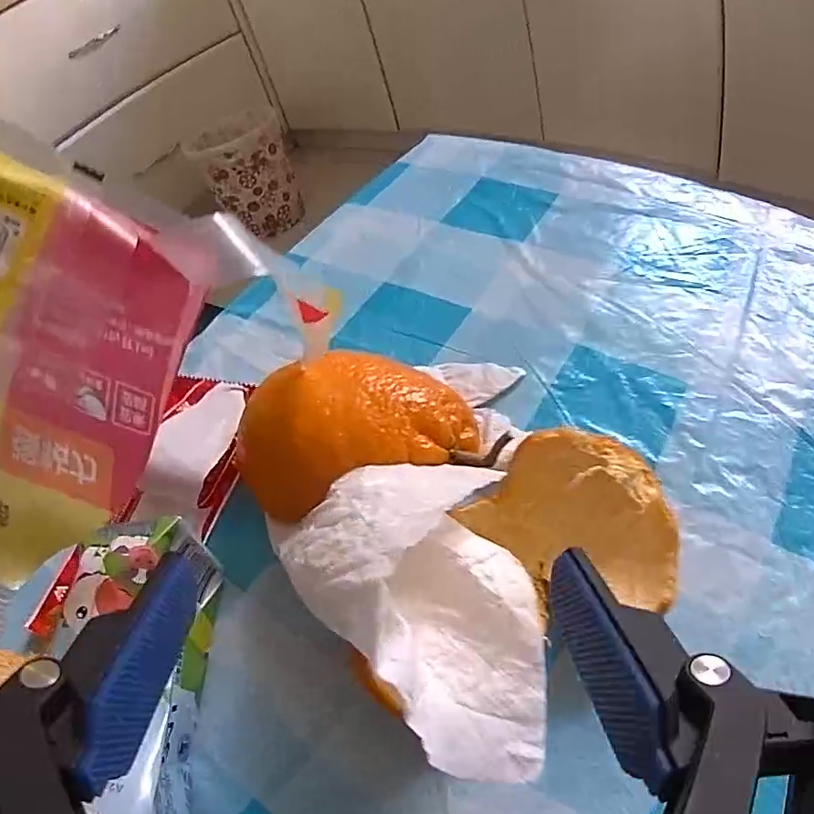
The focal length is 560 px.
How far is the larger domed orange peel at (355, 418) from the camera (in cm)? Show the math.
True size: about 8.6 cm
Opposite edges: (237, 464), (446, 384)
Apparent size = sqrt((446 - 237)^2 + (464 - 384)^2) = 224 px
Distance from the camera = focal length * true size / apparent size = 560 * 8.6 / 224 = 21.5 cm
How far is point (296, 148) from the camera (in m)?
1.466
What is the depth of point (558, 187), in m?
0.318
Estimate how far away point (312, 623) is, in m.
0.194
